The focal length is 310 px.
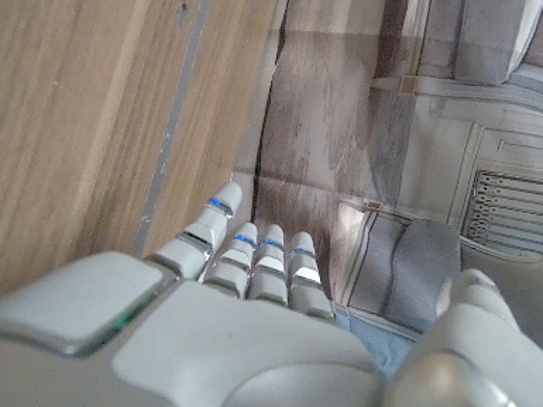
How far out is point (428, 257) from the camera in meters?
0.480

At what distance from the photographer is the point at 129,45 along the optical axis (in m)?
0.198

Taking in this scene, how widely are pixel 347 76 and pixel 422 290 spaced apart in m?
0.347

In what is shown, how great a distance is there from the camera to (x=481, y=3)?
0.450 meters

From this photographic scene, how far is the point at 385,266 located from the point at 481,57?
326 mm

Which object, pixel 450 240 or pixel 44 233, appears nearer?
pixel 44 233

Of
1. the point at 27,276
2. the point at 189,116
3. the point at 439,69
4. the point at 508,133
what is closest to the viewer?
the point at 27,276

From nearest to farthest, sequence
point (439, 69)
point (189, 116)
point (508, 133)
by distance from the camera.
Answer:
point (189, 116), point (508, 133), point (439, 69)

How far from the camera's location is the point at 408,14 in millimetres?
477

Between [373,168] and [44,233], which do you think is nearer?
[44,233]

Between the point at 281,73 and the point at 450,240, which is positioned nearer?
the point at 450,240

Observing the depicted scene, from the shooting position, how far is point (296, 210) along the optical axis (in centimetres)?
52.2

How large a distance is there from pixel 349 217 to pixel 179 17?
35.4cm

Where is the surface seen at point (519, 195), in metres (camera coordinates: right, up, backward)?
(0.367, 0.012, -0.414)

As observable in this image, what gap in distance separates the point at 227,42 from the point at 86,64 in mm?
225

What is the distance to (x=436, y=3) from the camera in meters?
0.469

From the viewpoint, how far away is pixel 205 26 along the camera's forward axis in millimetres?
296

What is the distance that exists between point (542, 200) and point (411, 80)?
0.839 ft

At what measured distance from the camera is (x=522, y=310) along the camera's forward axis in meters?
0.428

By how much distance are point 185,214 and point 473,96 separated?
17.06 inches

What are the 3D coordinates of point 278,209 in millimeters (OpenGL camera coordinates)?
(15, -10, -529)

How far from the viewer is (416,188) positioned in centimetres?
48.1

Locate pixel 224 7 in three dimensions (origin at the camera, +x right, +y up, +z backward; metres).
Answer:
(-0.043, 0.179, -0.334)
